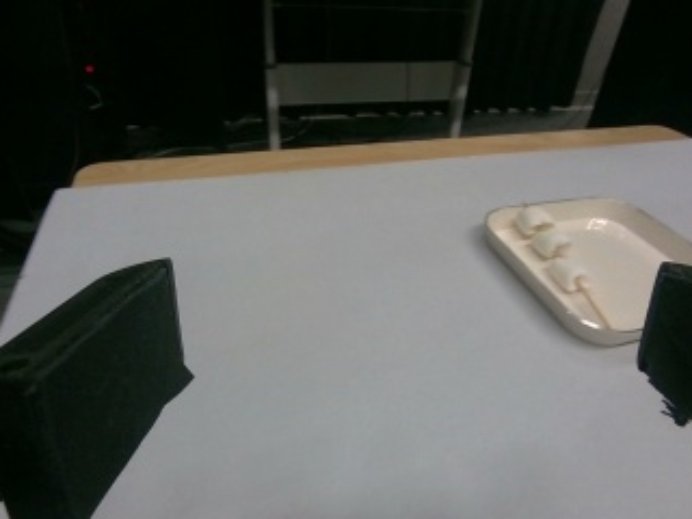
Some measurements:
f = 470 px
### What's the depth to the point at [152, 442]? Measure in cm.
approx. 22.8 centimeters

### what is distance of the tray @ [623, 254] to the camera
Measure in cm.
approx. 36.8 centimeters

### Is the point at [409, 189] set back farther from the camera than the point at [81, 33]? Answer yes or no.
no

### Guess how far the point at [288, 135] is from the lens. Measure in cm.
approx. 202.3 centimeters

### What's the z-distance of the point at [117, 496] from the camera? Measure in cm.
approx. 20.7 centimeters

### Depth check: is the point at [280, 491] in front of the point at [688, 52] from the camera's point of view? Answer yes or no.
yes

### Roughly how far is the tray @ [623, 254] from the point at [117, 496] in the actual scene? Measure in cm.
approx. 37.7 centimeters

